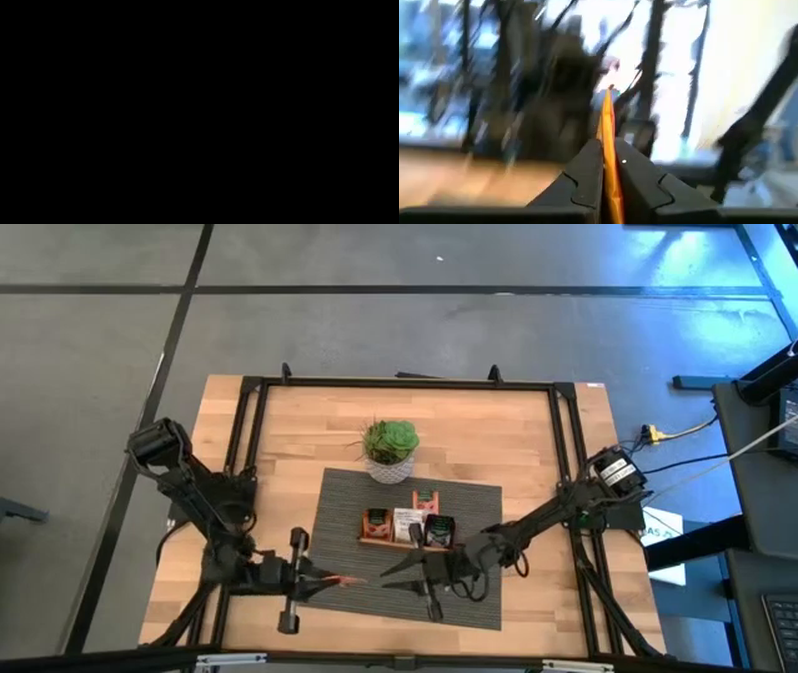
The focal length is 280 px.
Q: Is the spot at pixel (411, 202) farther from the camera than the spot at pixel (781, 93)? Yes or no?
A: No
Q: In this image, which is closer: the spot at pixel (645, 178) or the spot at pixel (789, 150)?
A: spot at pixel (645, 178)
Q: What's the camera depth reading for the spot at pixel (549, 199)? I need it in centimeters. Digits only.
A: 6.2
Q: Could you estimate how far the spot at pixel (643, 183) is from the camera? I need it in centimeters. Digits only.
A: 7.1
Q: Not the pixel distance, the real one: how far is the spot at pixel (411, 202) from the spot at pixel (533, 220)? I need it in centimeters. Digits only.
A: 58.4
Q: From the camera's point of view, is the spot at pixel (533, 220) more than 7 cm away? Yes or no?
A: No
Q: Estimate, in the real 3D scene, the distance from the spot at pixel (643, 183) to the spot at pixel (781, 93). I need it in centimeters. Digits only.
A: 70.1
